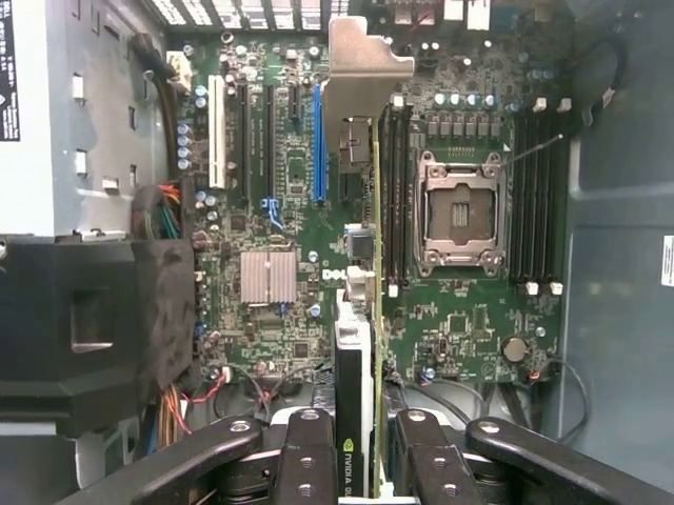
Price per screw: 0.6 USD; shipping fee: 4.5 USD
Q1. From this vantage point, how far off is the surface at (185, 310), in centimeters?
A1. The distance between the lens and the surface at (185, 310) is 30.1 cm.

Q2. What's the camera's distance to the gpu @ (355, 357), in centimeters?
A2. The camera sees the gpu @ (355, 357) at a depth of 12.2 cm.

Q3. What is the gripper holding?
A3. a graphics card

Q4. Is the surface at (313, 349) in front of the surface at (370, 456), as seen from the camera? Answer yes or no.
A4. no

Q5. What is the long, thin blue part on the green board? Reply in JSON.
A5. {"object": "expansion slot"}

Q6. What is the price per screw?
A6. 0.6 USD

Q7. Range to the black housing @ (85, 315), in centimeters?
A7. The black housing @ (85, 315) has a depth from the camera of 20.8 cm.

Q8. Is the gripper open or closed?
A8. closed on an object

